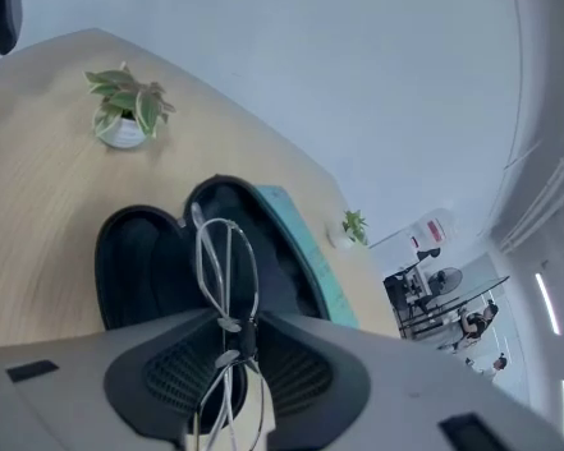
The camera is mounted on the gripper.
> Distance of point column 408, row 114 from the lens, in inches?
approximately 30.1 inches
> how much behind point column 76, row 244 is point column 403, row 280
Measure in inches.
approximately 97.8 inches
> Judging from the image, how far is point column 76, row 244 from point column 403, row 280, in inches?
approximately 126.2 inches
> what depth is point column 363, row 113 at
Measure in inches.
approximately 28.4 inches
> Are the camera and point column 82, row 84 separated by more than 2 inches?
yes
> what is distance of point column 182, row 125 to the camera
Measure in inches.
approximately 10.3 inches
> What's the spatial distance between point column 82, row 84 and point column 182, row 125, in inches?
approximately 6.6 inches
